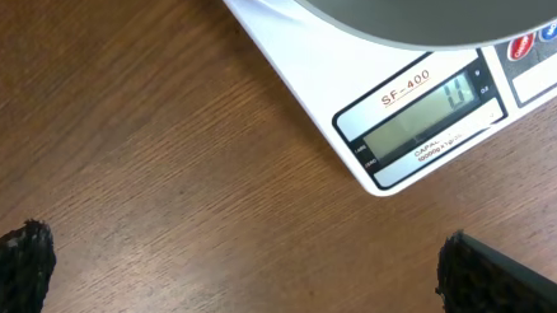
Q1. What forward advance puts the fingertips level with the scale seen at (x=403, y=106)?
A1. 9.1 cm from the fingertips.

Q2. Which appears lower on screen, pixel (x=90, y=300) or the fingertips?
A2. Pixel (x=90, y=300) is lower in the 2D image.

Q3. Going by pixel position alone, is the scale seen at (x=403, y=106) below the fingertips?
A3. No.

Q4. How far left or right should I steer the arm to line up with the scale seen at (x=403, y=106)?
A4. For the scale seen at (x=403, y=106): 6.6 cm right.

